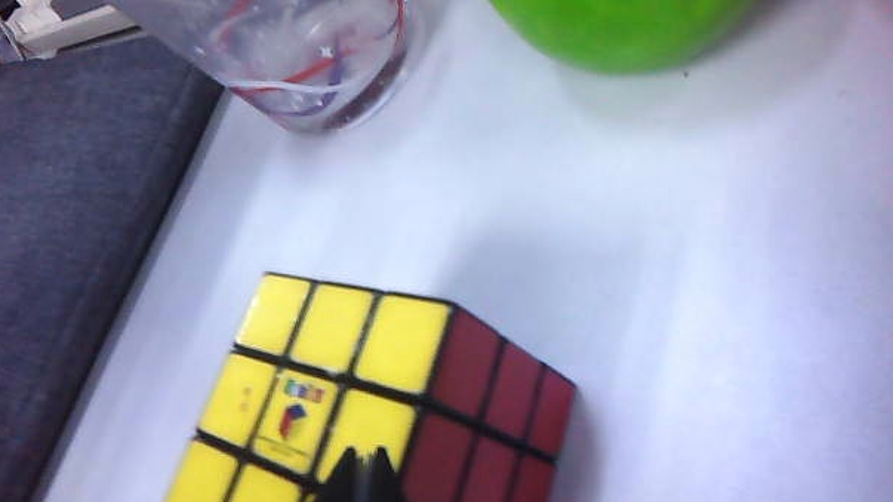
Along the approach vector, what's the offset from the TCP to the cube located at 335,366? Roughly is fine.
about 34 mm

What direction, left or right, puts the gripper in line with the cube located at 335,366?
left

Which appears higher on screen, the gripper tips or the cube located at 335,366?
the cube located at 335,366

